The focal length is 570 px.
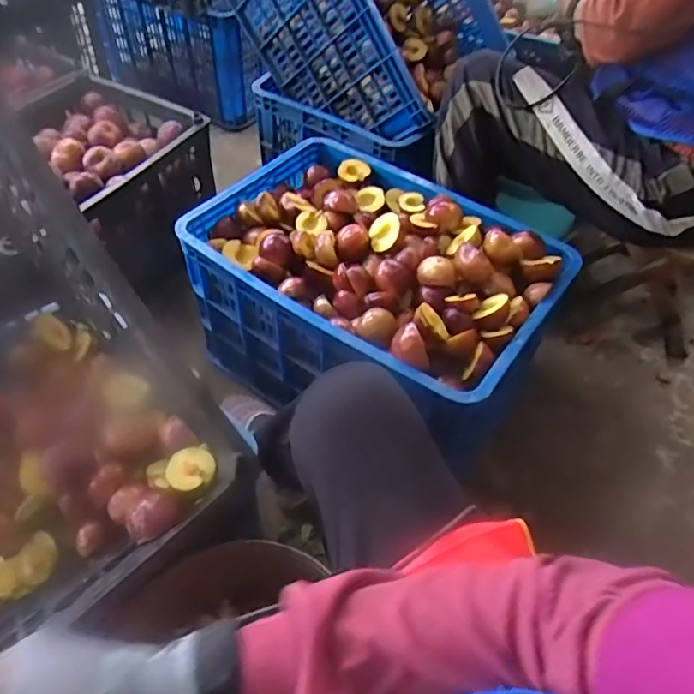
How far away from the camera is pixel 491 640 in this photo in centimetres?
29.9

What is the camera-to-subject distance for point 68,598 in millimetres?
534

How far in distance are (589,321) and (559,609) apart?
0.992 m

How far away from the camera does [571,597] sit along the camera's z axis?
30.2 centimetres

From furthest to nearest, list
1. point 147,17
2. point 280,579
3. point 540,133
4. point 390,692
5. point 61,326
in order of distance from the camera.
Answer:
1. point 147,17
2. point 540,133
3. point 61,326
4. point 280,579
5. point 390,692

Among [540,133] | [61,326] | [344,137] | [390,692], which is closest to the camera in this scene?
[390,692]

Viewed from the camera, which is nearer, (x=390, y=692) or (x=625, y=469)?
(x=390, y=692)

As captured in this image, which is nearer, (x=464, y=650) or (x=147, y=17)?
(x=464, y=650)

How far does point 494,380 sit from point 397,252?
262mm

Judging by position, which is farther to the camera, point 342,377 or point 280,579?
point 280,579

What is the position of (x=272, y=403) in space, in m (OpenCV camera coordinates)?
(-0.134, 0.102, 1.026)

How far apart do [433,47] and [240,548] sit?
43.35 inches

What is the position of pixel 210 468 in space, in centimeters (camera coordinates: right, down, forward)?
(-14.3, 12.7, 60.1)

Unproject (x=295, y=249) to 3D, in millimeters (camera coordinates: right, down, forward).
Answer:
(-79, -148, 874)

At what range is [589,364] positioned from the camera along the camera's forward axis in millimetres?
1183

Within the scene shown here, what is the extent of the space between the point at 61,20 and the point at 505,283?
52.92 inches

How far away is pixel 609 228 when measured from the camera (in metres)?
0.991

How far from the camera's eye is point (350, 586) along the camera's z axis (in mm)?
333

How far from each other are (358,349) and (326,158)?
18.41 inches

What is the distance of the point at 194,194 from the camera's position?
1.228m

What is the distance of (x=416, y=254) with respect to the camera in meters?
0.841

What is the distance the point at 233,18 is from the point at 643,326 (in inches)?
41.58

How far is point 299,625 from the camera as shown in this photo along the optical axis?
0.308 meters
